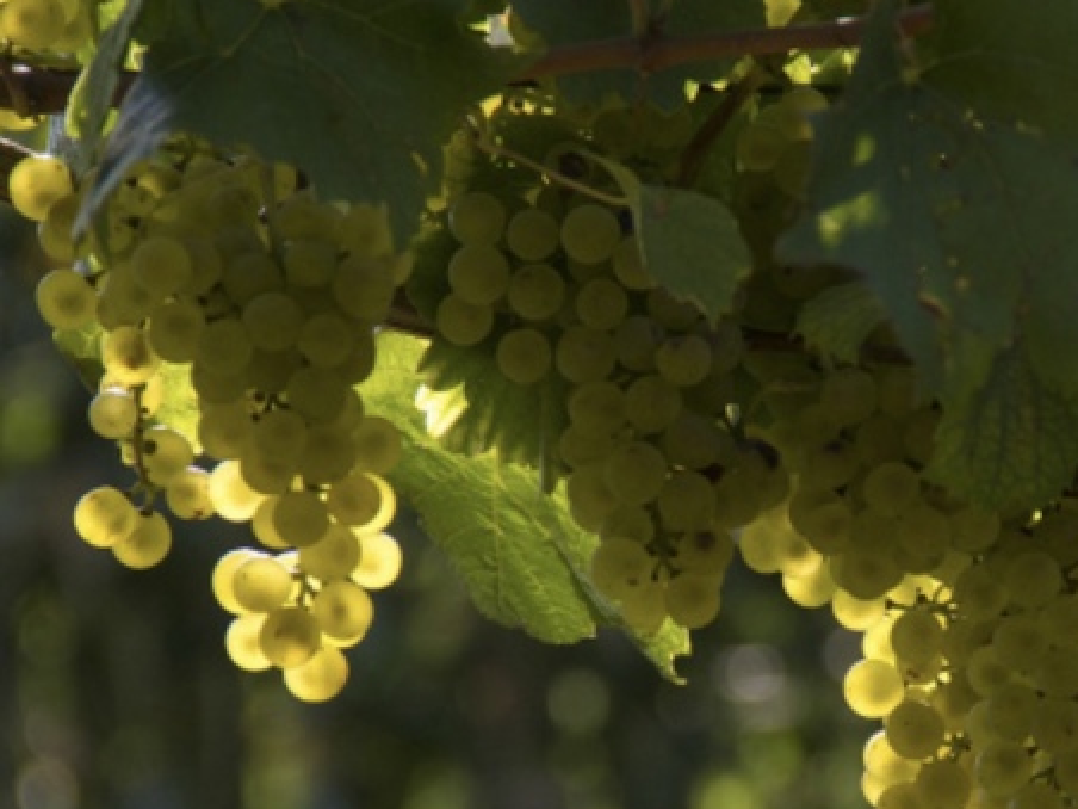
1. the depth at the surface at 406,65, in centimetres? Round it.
Approx. 108 cm
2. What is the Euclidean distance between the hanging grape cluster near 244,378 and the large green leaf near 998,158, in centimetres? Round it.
Approx. 21 cm
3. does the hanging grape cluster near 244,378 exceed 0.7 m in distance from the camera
Yes
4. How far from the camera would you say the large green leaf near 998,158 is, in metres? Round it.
Approx. 1.05 m
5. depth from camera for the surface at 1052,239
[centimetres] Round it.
Approx. 104 cm
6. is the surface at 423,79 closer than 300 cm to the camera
Yes
